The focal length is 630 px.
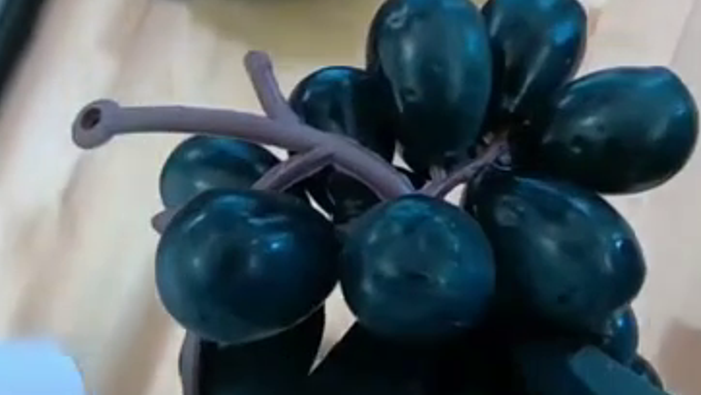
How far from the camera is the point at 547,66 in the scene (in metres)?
0.095

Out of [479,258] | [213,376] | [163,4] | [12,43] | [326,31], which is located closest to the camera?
[479,258]

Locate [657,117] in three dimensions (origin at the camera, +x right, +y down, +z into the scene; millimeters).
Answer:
(45, -12, 89)

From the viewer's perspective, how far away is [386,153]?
99 mm

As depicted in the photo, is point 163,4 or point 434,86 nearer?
point 434,86

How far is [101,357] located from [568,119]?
40.3cm

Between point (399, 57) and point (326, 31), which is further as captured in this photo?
point (326, 31)

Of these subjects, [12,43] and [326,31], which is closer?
[326,31]

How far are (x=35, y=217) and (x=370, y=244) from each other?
44.8 centimetres

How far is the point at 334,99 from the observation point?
0.322ft

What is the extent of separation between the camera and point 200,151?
0.105 metres

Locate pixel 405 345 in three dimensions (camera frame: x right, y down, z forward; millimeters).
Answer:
(7, 18, 76)

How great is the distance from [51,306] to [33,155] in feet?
0.376

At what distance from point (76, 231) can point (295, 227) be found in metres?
0.408

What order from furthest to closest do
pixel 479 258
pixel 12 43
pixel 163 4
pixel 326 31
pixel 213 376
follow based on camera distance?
pixel 12 43
pixel 163 4
pixel 326 31
pixel 213 376
pixel 479 258

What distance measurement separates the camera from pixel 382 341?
7.7 cm

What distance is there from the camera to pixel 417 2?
0.304 ft

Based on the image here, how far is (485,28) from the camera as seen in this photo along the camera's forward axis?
0.095 metres

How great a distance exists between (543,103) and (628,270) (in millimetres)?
28

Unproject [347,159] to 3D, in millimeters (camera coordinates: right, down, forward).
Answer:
(0, -6, 94)

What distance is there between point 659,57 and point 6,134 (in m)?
0.460

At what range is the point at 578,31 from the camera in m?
0.098

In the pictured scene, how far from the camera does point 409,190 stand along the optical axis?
93mm
